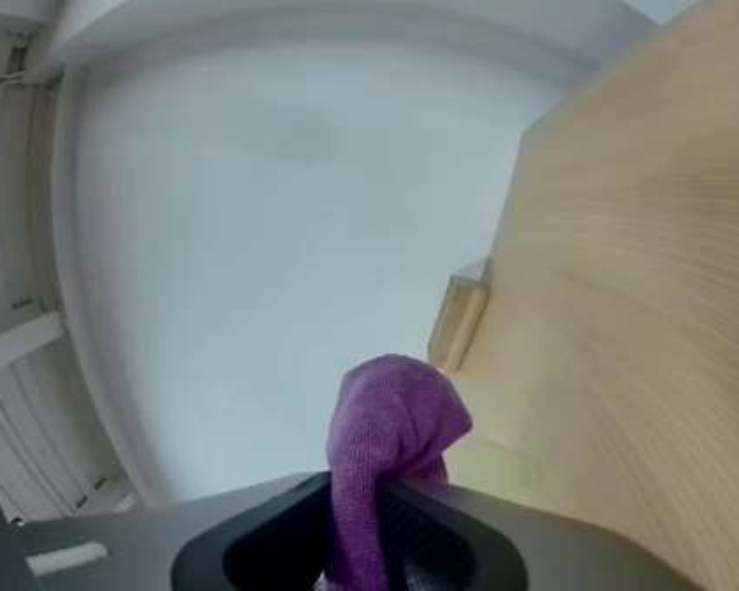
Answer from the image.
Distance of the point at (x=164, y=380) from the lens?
It's 101.5 cm away.

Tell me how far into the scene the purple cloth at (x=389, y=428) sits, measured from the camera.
Roughly 9.2 cm.

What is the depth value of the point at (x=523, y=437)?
28.6 cm.

